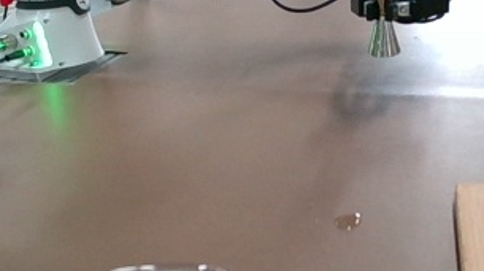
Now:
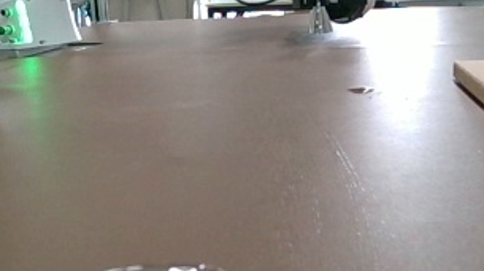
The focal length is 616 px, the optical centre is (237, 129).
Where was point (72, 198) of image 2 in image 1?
out of view
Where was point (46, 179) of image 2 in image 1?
out of view
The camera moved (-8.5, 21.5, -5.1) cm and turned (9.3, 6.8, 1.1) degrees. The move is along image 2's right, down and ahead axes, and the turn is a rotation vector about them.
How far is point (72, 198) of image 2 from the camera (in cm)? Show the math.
Match in image 1: out of view, so can't triangulate
Estimated depth ≈ 34.7 cm
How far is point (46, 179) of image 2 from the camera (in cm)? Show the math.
Match in image 1: out of view, so can't triangulate
Estimated depth ≈ 38.2 cm
